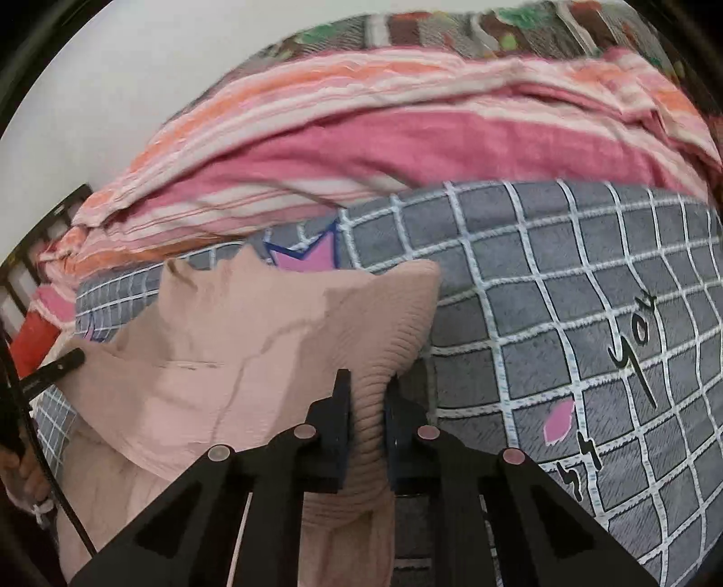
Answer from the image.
> Need depth of point (456, 501) from the camera. Measure in mm. No need to be exact. Don't use digits.
Fifty-one millimetres
> Say which is nearer to the lens: point (283, 389) or point (215, 334).
Point (283, 389)
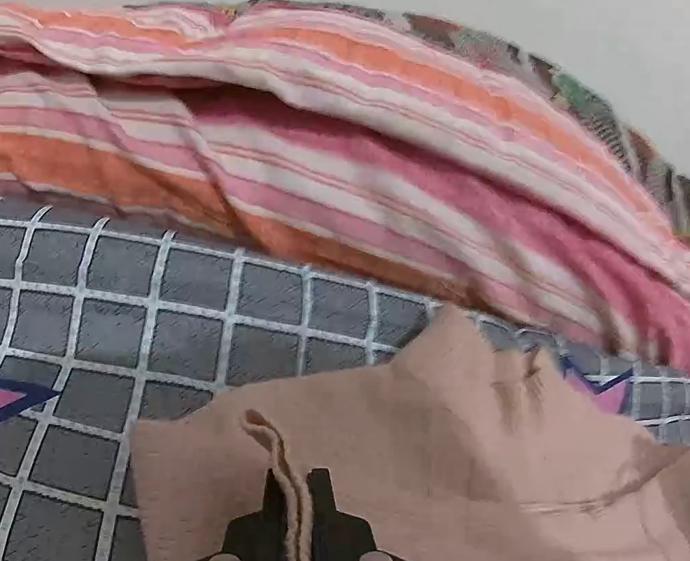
> Need depth of point (76, 336) from the camera. Measure in mm. No need to be exact. Don't use digits.
One hundred eighty-seven millimetres
> Say which is nearer to the lens: point (615, 408) or point (94, 85).
Point (94, 85)
